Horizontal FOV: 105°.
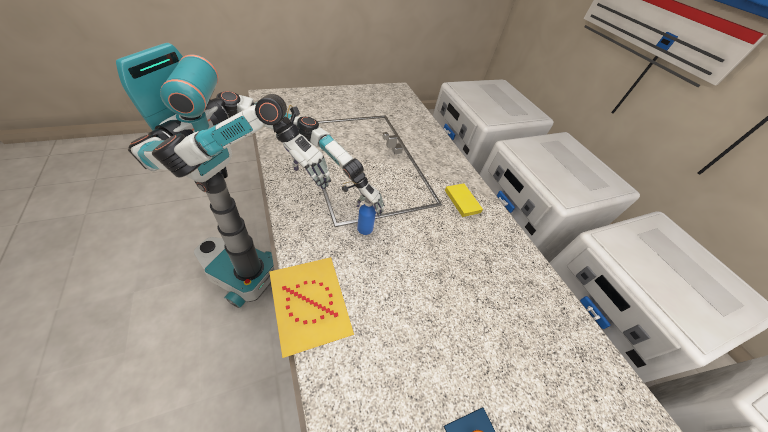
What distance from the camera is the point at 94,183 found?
2644 millimetres

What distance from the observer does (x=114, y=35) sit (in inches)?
103.22

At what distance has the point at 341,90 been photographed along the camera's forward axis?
2.44m

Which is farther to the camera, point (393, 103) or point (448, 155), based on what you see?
point (393, 103)

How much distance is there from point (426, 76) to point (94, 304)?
13.326ft

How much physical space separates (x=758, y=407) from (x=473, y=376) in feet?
3.68

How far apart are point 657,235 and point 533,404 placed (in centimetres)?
131.2

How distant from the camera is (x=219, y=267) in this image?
81.17 inches

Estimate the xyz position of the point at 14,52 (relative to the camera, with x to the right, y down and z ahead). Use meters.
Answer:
(-3.070, -1.358, 2.485)

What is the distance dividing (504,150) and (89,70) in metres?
3.71

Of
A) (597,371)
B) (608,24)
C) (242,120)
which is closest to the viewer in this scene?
(242,120)

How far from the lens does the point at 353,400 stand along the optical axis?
3.487 feet

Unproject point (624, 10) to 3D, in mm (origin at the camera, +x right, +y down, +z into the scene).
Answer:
(2057, -1758, 2558)

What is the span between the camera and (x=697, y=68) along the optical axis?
7.201 feet

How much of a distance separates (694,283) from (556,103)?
98.54 inches

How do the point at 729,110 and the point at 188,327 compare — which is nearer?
the point at 188,327

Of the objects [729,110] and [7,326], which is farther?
[729,110]

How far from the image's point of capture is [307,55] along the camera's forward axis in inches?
129.92

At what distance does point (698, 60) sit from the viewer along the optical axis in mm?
2194

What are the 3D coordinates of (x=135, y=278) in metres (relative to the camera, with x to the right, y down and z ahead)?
(-1.791, 0.451, 2.156)

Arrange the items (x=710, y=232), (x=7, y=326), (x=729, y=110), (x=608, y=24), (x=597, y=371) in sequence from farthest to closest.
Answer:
1. (x=608, y=24)
2. (x=710, y=232)
3. (x=729, y=110)
4. (x=7, y=326)
5. (x=597, y=371)

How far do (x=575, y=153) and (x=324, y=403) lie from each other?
7.379ft

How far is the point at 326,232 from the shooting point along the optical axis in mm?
1514
